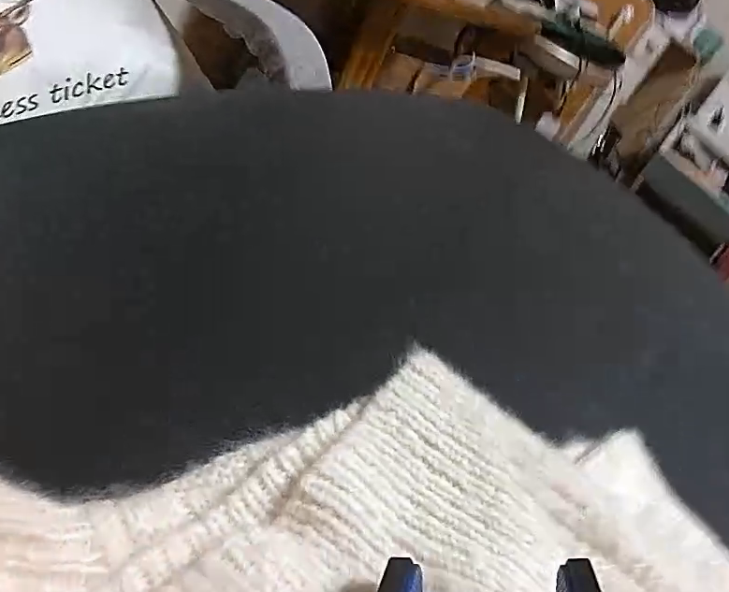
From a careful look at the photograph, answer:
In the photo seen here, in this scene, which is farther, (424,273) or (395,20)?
(395,20)

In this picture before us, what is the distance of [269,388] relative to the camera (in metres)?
0.19

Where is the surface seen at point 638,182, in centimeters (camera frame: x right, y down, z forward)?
(120.1, -56.1, 237.5)

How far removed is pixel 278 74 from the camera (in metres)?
0.56

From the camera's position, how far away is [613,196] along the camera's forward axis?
1.604 ft

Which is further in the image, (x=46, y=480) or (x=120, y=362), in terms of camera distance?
(x=120, y=362)

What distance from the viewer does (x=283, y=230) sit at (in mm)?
264

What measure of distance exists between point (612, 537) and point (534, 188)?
31.6 cm

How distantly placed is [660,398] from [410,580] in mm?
224

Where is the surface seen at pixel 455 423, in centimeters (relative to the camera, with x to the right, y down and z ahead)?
(2.7, 3.8, 16.7)

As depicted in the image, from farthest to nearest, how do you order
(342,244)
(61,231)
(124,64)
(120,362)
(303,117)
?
(124,64)
(303,117)
(342,244)
(61,231)
(120,362)

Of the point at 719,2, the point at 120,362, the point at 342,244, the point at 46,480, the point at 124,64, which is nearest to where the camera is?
the point at 46,480

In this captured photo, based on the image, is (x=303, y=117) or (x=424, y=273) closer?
(x=424, y=273)

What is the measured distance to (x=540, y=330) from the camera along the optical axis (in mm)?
273

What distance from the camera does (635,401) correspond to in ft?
0.85

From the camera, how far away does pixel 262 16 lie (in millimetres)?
581

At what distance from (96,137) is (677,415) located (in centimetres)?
34.2

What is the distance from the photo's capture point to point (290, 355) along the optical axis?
0.20 m

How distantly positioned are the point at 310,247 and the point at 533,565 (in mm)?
171

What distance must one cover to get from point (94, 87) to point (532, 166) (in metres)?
0.48

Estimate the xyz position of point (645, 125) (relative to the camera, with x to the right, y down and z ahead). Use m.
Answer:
(1.249, -0.858, 2.396)

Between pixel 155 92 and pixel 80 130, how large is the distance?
0.39m

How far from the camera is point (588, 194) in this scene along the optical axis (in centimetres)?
46.1
